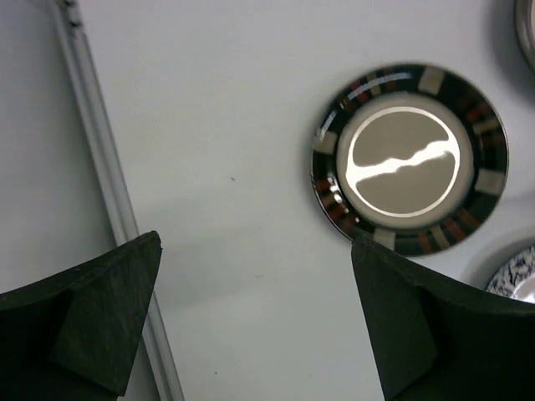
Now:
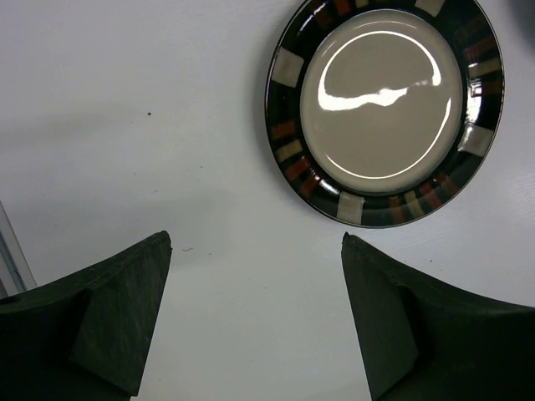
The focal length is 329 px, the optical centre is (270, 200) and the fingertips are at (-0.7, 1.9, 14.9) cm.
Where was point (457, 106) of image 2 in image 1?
[469, 156]
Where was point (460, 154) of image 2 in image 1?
[477, 194]
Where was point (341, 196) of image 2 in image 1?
[375, 230]
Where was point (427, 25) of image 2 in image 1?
[433, 100]
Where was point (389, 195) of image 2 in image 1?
[418, 229]
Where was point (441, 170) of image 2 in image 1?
[462, 208]
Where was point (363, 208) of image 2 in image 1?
[395, 239]
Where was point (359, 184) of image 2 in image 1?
[391, 221]
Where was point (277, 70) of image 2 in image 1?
[317, 143]
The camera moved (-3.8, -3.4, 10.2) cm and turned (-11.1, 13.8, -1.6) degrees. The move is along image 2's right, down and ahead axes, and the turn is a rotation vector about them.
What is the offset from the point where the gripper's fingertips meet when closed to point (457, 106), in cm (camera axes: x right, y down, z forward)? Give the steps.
Same point in image 1: (469, 156)
Lens distortion: small
Without the rotation = (469, 156) rotated by (11.1, -13.8, 1.6) degrees = (380, 101)
Shift in x = 380 - 457 = -77 px
Pixels from centre = 380 - 270 = 110 px
Depth = (focal length * move right - pixels from centre * move ahead) / shift = (329 * (-3.8) - 110 * 10.2) / (-77) = (-1250.2 - 1122) / (-77) = -2372.2 / (-77) = 30.8 cm
Right of the camera ≈ 17.7 cm
Down from the camera ≈ -9.0 cm
Offset = (right, down, depth) - fingertips = (17.7, -9.0, 30.8) - (-0.7, 1.9, 14.9) = (18.4, -10.9, 15.9) cm
Would closing now pinch that exact spot? no
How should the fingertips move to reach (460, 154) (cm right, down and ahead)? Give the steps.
Same point in image 1: (477, 194)
Lens distortion: small
Without the rotation = (477, 194) rotated by (11.1, -13.8, 1.6) degrees = (383, 137)
Shift in x = 383 - 460 = -77 px
Pixels from centre = 383 - 270 = 113 px
Depth = (focal length * move right - pixels from centre * move ahead) / shift = (329 * (-3.8) - 113 * 10.2) / (-77) = (-1250.2 - 1152.6) / (-77) = -2402.8 / (-77) = 31.2 cm
Right of the camera ≈ 18.2 cm
Down from the camera ≈ -4.4 cm
Offset = (right, down, depth) - fingertips = (18.2, -4.4, 31.2) - (-0.7, 1.9, 14.9) = (18.9, -6.3, 16.3) cm
Would closing now pinch that exact spot? no
